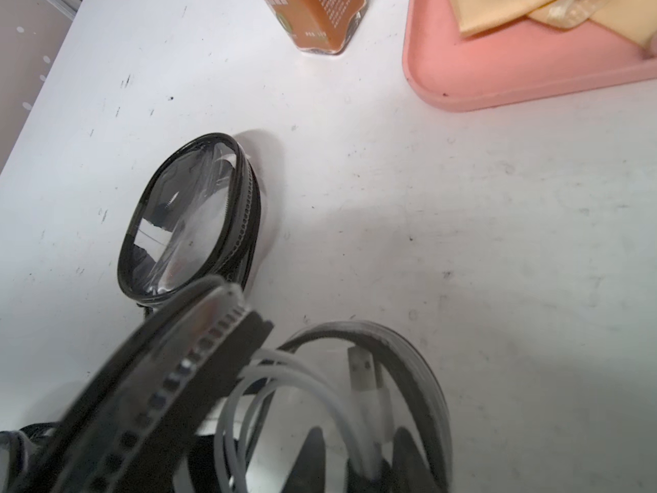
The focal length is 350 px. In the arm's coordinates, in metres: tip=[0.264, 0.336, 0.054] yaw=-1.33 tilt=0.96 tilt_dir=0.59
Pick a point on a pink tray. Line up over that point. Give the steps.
Pink tray: pixel (529, 61)
Where the gripper would land: (358, 445)
Offset right in the picture ≈ 0.067 m
Offset up in the picture ≈ 0.144 m
Picture right, in the arm's axes = (cos(yaw), sin(yaw)) = (cos(-1.33), sin(-1.33)) = (0.238, -0.971)
Picture up, in the arm's axes = (-sin(yaw), cos(yaw)) = (0.971, 0.238)
Move = offset right · picture right + offset up · picture up = 0.067 · (0.238, -0.971) + 0.144 · (0.971, 0.238) = (0.156, -0.031) m
New position = tip + move = (0.264, 0.336) + (0.156, -0.031) = (0.420, 0.305) m
Length of the move = √(0.156² + (-0.031)²) = 0.159 m
Lined up before moving (within 0.02 m)? 0.159 ≥ 0.02, so no
